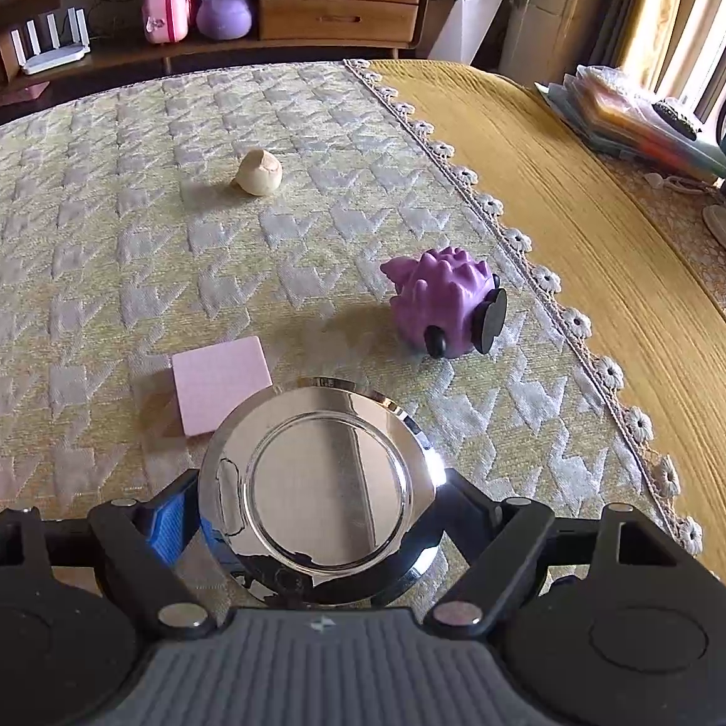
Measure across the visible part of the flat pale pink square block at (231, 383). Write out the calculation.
Actual span ≈ 4.2 cm
Endpoints: (177, 397), (270, 374)
Apparent span = √((270 - 177)² + (397 - 374)²) = 96 px
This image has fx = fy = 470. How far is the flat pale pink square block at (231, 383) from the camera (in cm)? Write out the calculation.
Depth = focal length · actual span / apparent span = 470 · 4.2 / 96 = 20.6 cm
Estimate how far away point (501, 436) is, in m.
0.209
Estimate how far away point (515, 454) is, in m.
0.204
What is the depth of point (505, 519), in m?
0.100
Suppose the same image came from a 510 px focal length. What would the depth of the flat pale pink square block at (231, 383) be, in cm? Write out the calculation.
Depth = focal length · actual span / apparent span = 510 · 4.2 / 96 = 22.3 cm
